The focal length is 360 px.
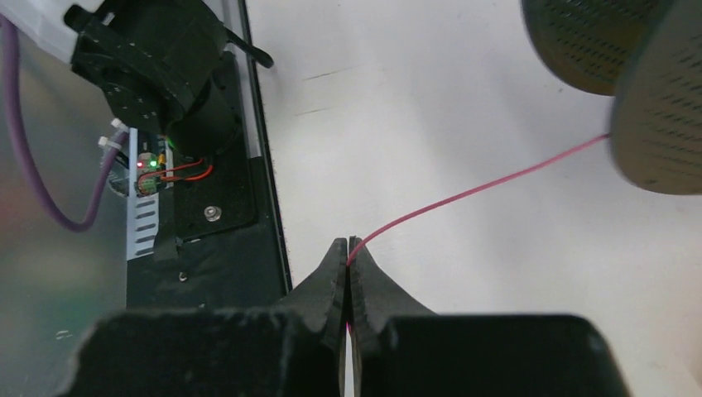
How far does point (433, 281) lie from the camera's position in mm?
270

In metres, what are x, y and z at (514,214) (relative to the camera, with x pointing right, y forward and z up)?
(0.130, 0.284, -0.010)

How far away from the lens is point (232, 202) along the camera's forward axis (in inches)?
11.96

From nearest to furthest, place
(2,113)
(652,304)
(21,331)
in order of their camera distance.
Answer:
(652,304)
(21,331)
(2,113)

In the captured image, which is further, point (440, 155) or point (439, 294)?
point (440, 155)

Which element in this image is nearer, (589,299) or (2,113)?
(589,299)

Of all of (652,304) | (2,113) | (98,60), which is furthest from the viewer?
(2,113)

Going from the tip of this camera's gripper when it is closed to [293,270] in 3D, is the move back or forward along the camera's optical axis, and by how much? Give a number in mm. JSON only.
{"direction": "forward", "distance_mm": 133}

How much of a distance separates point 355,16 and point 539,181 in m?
0.25

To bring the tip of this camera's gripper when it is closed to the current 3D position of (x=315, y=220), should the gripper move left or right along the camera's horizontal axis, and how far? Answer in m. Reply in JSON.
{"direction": "left", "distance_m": 0.028}

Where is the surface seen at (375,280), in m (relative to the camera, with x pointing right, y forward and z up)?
(0.006, 0.095, -0.021)

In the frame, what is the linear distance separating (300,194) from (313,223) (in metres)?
0.03

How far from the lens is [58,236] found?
314 mm

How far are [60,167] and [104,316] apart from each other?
16.1cm

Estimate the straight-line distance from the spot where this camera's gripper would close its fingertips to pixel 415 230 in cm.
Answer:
14.7

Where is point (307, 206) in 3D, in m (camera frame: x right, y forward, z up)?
(-0.037, 0.303, -0.004)

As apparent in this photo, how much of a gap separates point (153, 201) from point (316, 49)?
218 millimetres

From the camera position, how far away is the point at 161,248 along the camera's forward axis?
298mm

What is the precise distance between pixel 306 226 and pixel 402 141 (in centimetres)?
11.3

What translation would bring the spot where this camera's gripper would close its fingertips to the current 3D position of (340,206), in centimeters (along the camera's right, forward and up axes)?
(-0.8, 15.1, 1.4)

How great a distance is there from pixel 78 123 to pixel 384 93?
0.31m

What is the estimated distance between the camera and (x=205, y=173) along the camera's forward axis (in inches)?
12.34

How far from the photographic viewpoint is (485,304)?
0.853 ft

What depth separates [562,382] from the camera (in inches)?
1.14

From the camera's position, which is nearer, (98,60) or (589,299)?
(98,60)

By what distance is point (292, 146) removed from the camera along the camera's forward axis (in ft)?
1.07

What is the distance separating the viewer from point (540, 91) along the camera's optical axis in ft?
1.07
